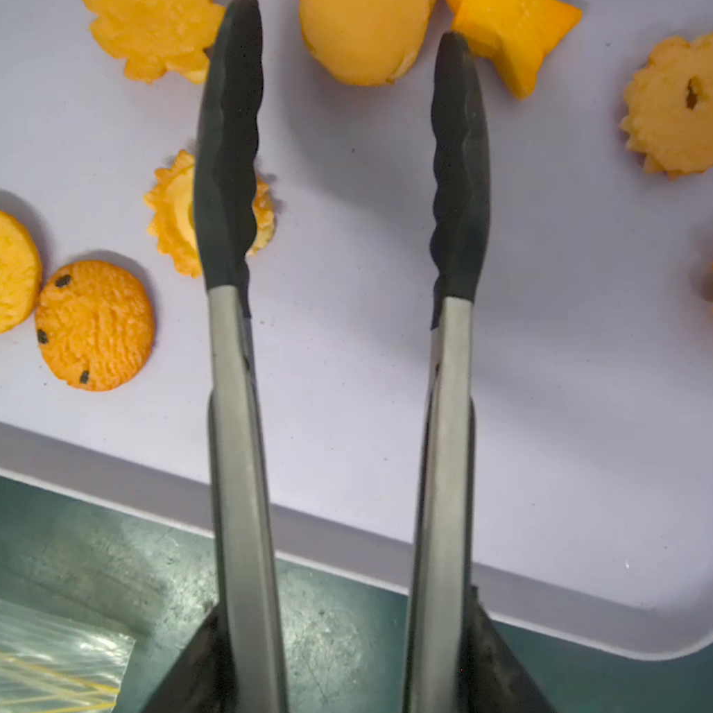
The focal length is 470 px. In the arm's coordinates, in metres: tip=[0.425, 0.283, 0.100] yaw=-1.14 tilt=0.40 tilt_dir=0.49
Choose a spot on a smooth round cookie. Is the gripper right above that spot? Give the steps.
Smooth round cookie: pixel (367, 27)
Where the gripper would land: (348, 499)
Offset right in the picture ~ 0.004 m
Offset up in the picture ~ 0.146 m
Picture right, in the arm's axes = (cos(yaw), sin(yaw)) = (cos(-1.14), sin(-1.14)) = (0.418, -0.909)
Picture up, in the arm's axes = (-sin(yaw), cos(yaw)) = (0.909, 0.418)
Move = offset right * picture right + offset up * picture up = 0.004 * (0.418, -0.909) + 0.146 * (0.909, 0.418) = (0.134, 0.057) m
Goal = tip + move = (0.425, 0.283) + (0.134, 0.057) = (0.559, 0.340) m
Length of the move = sqrt(0.134**2 + 0.057**2) = 0.146 m
Lined up (within 0.02 m)? 0.146 >= 0.02, so no
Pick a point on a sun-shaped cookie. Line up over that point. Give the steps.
Sun-shaped cookie: pixel (173, 215)
Where the gripper would land: (348, 499)
Offset right in the picture ~ -0.061 m
Offset up in the picture ~ 0.095 m
Picture right, in the arm's axes = (cos(yaw), sin(yaw)) = (cos(-1.14), sin(-1.14)) = (0.418, -0.909)
Picture up, in the arm's axes = (-sin(yaw), cos(yaw)) = (0.909, 0.418)
Move = offset right * picture right + offset up * picture up = -0.061 * (0.418, -0.909) + 0.095 * (0.909, 0.418) = (0.061, 0.095) m
Goal = tip + move = (0.425, 0.283) + (0.061, 0.095) = (0.486, 0.378) m
Length of the move = sqrt(0.061**2 + 0.095**2) = 0.113 m
Lined up before moving (within 0.02 m)? 0.113 >= 0.02, so no
